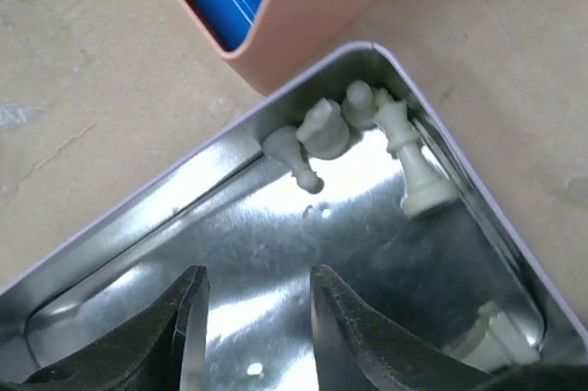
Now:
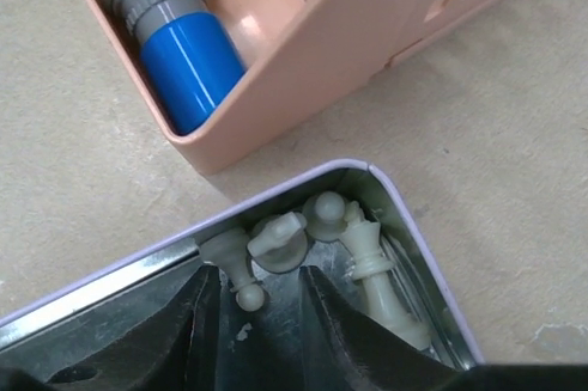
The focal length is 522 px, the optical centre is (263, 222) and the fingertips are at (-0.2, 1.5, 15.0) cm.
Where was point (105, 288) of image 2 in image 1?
[195, 188]
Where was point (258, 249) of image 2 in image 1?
[303, 135]
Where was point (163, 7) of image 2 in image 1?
out of view
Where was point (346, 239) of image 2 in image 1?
[379, 120]
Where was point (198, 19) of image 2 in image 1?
out of view
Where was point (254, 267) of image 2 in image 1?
[309, 159]
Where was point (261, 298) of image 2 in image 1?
[315, 180]
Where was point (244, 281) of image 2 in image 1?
[300, 167]
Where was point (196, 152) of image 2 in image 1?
[247, 67]
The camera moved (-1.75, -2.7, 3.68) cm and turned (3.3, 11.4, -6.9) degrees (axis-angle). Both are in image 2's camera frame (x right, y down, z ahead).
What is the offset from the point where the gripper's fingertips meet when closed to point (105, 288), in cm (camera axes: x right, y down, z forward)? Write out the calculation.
Same point in image 1: (195, 188)
Lens distortion: small
Corrected for the turn = (195, 188) rotated by (-3.3, -11.4, 6.9) degrees = (89, 203)
Shift in y = 203 - 288 = -85 px
Pixels from centre = 203 - 222 = -19 px
Depth = (focal length * move down - pixels from centre * move ahead) / shift = (522 * (-2.7) - (-19) * 3.68) / (-85) = (-1409.4 - (-69.92)) / (-85) = -1339.48 / (-85) = 15.8 cm
Right of the camera = (x - centre x) * depth / focal length = (105 - 263) * 15.8 / 522 = -4.8 cm
Down from the camera = (y - centre y) * depth / focal length = (288 - 222) * 15.8 / 522 = 2.0 cm
Offset = (right, down, depth) - fingertips = (-4.8, 2.0, 15.8) - (-0.2, 1.5, 15.0) = (-4.6, 0.5, 0.8) cm
If I closed now, would that point be between the fingertips? maybe
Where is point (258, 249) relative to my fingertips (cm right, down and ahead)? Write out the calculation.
Same point in image 1: (303, 135)
Lens distortion: small
Corrected for the turn = (303, 135) rotated by (-3.3, -11.4, 6.9) degrees = (207, 165)
Shift in y = 165 - 249 = -84 px
Pixels from centre = 165 - 222 = -57 px
Depth = (focal length * move down - pixels from centre * move ahead) / shift = (522 * (-2.7) - (-57) * 3.68) / (-84) = (-1409.4 - (-209.76)) / (-84) = -1199.64 / (-84) = 14.3 cm
Right of the camera = (x - centre x) * depth / focal length = (258 - 263) * 14.3 / 522 = -0.1 cm
Down from the camera = (y - centre y) * depth / focal length = (249 - 222) * 14.3 / 522 = 0.7 cm
Offset = (right, down, depth) - fingertips = (-0.1, 0.7, 14.3) - (-0.2, 1.5, 15.0) = (0.1, -0.8, -0.7) cm
If I closed now, would that point be between the fingertips? maybe
